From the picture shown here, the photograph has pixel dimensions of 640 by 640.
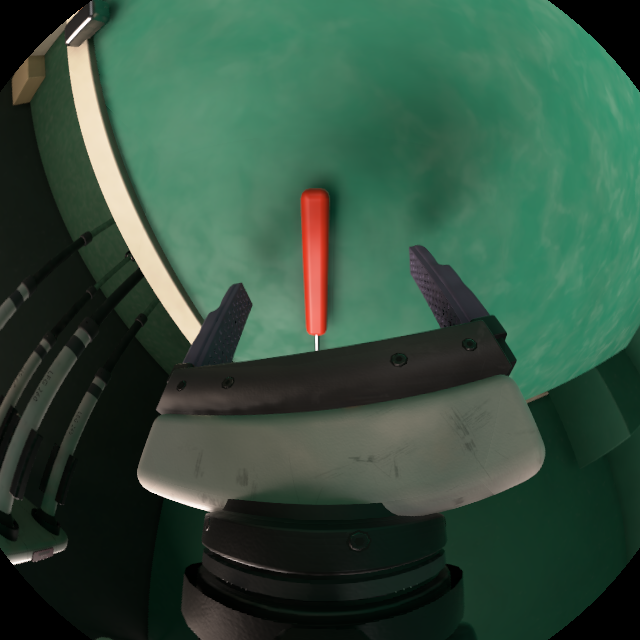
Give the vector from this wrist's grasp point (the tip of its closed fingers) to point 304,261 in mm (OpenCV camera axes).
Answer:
(-14, -12, 8)

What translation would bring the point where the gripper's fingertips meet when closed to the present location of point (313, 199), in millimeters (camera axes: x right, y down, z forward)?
(-7, -43, -22)

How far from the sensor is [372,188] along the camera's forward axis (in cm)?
13.6

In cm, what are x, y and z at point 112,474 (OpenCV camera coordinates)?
(-135.8, 101.1, 87.7)

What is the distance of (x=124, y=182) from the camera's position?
0.115m

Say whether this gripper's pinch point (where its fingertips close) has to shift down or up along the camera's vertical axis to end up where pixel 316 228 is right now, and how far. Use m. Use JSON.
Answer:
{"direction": "up", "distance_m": 0.029}

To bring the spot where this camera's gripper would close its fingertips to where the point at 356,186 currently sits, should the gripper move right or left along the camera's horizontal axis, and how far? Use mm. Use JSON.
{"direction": "right", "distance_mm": 20}

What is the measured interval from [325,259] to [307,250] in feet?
0.045

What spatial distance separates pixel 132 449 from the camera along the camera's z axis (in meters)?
1.126

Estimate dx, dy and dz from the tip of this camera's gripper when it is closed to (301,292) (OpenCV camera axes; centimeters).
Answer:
(-1.8, 0.6, 4.1)

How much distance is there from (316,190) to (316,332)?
11.3cm

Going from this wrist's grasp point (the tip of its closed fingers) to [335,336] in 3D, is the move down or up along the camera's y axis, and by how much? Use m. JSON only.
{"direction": "down", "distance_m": 0.044}

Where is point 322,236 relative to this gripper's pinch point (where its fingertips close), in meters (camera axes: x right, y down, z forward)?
(-0.002, -0.025, -0.006)

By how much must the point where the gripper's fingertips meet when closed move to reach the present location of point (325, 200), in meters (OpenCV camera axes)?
(0.000, -0.043, -0.021)

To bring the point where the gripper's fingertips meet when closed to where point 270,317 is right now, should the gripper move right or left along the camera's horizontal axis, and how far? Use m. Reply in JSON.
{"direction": "left", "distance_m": 0.048}

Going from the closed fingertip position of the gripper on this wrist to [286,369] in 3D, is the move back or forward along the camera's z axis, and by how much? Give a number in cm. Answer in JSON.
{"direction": "back", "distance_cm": 8.4}

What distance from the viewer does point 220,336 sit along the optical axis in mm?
118

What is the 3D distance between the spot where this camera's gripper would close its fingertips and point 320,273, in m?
0.012

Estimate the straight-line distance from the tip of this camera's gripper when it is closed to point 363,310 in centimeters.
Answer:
6.5

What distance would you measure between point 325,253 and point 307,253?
12mm
